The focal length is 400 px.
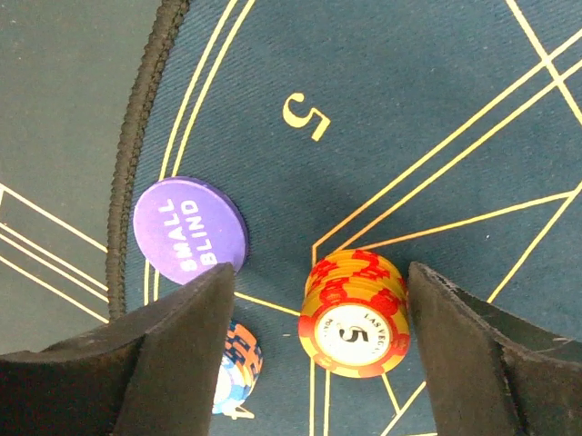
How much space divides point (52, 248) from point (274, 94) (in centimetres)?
13.1

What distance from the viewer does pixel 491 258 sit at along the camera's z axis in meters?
0.136

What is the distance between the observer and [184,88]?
0.142 meters

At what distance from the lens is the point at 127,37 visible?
143mm

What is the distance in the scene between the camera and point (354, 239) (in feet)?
0.482

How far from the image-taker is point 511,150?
0.121 meters

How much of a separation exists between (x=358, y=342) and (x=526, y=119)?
0.305ft

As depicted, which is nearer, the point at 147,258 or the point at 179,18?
the point at 179,18

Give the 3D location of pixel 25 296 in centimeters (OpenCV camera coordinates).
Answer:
(-13.4, 4.0, 20.9)

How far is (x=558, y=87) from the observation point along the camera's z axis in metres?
0.111

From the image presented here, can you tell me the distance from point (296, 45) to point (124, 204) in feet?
0.313

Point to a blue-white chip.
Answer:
[225,385]

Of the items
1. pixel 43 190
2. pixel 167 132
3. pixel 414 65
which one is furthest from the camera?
pixel 43 190

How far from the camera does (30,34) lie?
0.153 m

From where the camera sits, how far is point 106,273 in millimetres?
186

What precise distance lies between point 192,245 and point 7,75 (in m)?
0.097

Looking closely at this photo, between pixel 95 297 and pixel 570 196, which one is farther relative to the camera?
pixel 95 297

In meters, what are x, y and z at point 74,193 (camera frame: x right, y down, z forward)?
(-0.092, -0.011, 0.176)
